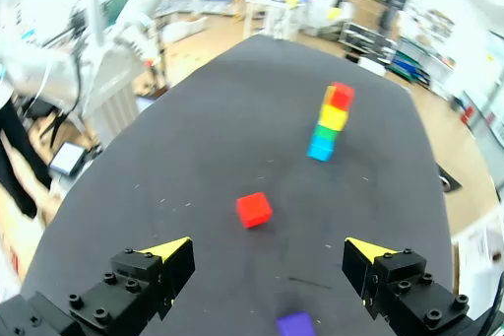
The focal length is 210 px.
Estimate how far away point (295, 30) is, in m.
2.987
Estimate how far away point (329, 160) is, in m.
0.357
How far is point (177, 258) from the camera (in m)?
0.083
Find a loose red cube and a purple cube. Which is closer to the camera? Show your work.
Loose red cube: pixel (254, 209), depth ~ 24.1 cm
Purple cube: pixel (295, 327), depth ~ 16.5 cm
Comparison: 16.5 < 24.1
Closer: purple cube
